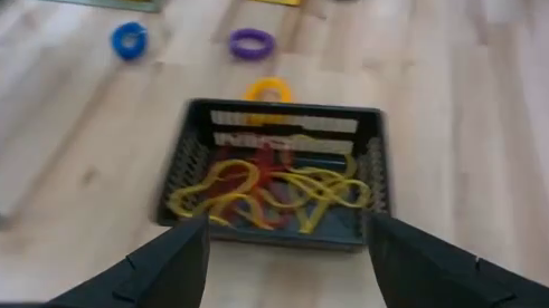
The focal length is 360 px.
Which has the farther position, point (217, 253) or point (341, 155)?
point (341, 155)

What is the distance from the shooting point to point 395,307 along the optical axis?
9.0cm

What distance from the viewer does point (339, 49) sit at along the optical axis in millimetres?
413

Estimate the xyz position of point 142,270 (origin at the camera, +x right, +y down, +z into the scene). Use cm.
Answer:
(-2.5, 2.2, 6.6)

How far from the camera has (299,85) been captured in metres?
0.380

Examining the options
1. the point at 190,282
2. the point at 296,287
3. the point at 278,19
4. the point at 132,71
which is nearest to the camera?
the point at 190,282

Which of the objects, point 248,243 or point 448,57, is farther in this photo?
point 448,57

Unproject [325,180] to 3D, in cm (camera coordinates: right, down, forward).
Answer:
(4.3, 2.2, 30.4)

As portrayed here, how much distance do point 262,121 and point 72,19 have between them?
0.331m

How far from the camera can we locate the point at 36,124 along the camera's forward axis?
35.0 cm

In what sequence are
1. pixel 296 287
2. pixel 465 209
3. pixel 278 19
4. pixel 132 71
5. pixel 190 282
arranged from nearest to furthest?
pixel 190 282 → pixel 296 287 → pixel 465 209 → pixel 132 71 → pixel 278 19

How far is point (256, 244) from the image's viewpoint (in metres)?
0.276

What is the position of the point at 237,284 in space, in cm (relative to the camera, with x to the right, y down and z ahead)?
(-2.7, 9.4, 25.9)

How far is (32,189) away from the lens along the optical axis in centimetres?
30.6

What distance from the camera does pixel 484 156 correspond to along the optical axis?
32.4 cm

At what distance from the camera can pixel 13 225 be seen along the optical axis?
0.284m

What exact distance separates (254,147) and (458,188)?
0.572 feet

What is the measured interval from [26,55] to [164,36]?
16.5 centimetres

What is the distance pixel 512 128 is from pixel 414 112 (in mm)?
88

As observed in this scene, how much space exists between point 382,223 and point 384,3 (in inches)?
17.11

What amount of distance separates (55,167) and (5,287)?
10.8cm

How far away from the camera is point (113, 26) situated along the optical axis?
0.447 meters

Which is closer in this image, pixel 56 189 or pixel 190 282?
pixel 190 282
